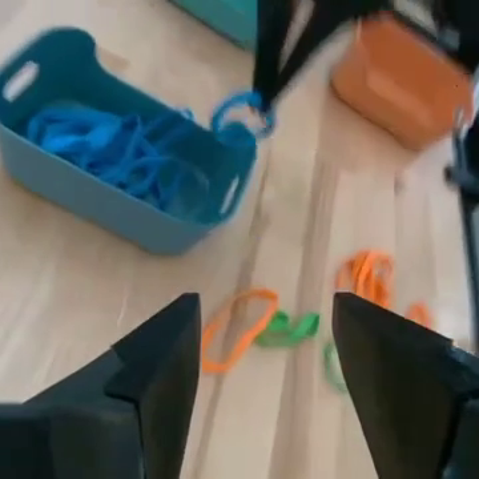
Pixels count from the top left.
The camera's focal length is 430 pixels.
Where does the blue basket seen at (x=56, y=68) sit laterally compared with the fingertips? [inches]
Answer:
For the blue basket seen at (x=56, y=68): 4.9 inches left.
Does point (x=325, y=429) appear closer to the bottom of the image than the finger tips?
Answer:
Yes.
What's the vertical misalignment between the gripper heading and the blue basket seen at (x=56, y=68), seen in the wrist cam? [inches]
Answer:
2.7 inches up in the wrist view.
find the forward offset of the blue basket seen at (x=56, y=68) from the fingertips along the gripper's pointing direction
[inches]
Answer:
Around 8.3 inches forward.
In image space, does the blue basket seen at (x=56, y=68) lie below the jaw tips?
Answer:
No.
